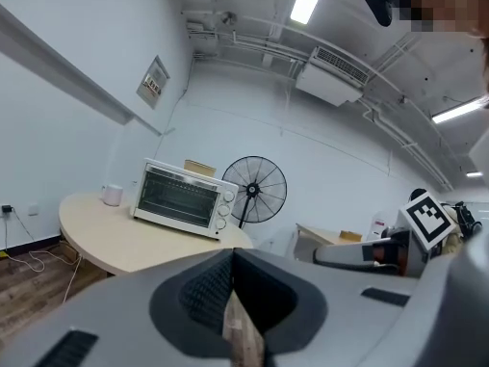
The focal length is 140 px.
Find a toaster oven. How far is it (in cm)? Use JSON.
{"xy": [181, 198], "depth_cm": 60.0}
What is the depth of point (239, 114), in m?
2.200
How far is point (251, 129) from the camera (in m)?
2.188
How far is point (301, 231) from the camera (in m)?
1.992
